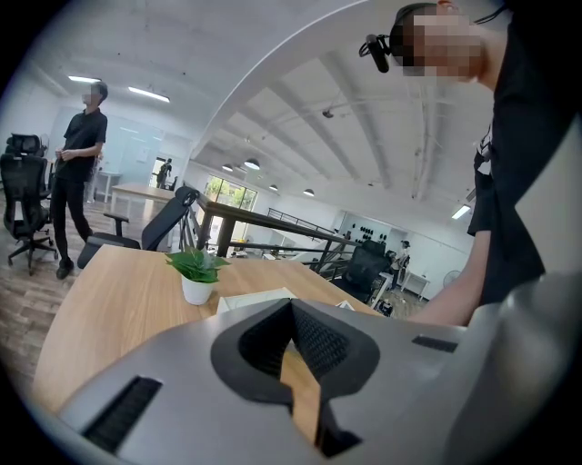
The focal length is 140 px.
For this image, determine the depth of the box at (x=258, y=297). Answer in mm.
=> 399 mm
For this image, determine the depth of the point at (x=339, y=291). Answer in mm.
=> 819 mm
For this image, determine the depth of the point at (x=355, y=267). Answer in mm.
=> 1929 mm
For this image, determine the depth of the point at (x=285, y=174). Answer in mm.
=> 6313 mm
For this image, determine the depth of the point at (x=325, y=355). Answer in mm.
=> 64 mm
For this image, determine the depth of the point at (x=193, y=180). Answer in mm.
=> 5206 mm
